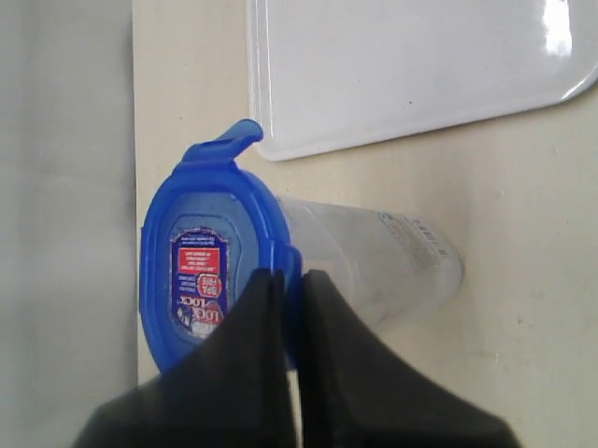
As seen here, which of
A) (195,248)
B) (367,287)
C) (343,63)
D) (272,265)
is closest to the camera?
(272,265)

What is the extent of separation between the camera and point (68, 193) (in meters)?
0.485

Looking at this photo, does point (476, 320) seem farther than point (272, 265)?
Yes

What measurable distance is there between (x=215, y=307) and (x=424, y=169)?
0.630 ft

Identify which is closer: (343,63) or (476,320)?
(476,320)

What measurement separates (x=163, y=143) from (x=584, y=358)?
418 millimetres

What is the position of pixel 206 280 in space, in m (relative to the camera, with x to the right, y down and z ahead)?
(-0.030, 0.026, 0.152)

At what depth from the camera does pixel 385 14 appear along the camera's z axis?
31.9cm

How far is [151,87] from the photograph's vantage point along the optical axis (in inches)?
20.42

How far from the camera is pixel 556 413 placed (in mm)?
242

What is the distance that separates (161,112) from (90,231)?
0.149 m

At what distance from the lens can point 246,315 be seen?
0.093 m

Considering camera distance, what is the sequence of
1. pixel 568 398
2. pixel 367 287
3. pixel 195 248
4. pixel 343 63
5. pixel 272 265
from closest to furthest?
pixel 272 265 < pixel 195 248 < pixel 367 287 < pixel 568 398 < pixel 343 63

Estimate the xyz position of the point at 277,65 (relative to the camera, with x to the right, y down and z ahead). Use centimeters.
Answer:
(-1.6, -11.5, 38.7)

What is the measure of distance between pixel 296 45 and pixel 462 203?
0.189 meters

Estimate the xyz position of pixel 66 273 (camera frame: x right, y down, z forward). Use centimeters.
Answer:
(-23.5, 7.1, 47.3)

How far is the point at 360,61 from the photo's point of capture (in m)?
0.332

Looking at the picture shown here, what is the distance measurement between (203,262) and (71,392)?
40.1 centimetres

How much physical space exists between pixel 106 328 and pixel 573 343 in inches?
17.13

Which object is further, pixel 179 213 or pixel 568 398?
pixel 568 398

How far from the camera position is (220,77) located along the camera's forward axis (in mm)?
439

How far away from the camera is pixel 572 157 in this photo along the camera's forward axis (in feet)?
0.794

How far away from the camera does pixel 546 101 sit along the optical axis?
0.248 m
